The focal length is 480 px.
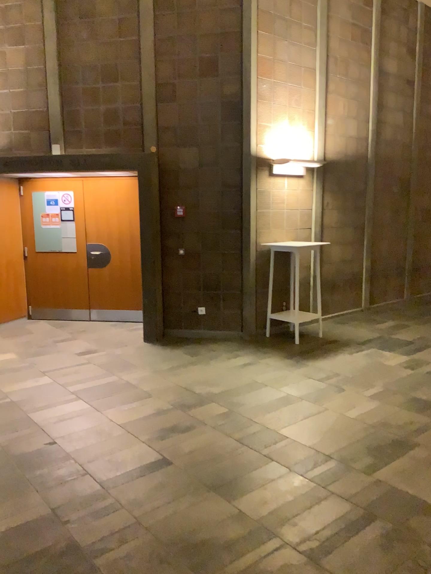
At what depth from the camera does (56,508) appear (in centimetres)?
249

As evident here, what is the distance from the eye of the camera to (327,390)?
413 cm

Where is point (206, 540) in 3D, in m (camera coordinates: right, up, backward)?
(-0.04, -1.22, -2.25)

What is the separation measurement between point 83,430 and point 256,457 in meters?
1.25

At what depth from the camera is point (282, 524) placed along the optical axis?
7.71ft

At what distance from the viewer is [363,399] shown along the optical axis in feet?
12.8

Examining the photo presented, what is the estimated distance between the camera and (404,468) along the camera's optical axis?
9.37 feet

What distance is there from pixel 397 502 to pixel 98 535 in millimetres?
1542

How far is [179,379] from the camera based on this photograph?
444 cm

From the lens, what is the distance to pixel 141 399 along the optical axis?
3953 mm

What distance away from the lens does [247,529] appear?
232cm

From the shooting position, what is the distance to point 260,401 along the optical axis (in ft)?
12.8

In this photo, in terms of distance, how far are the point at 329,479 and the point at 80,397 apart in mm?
2193

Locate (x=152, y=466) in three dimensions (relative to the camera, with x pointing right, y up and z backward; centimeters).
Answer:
(-38, -113, -291)

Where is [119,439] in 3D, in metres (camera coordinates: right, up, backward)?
(-0.65, -1.08, -3.25)
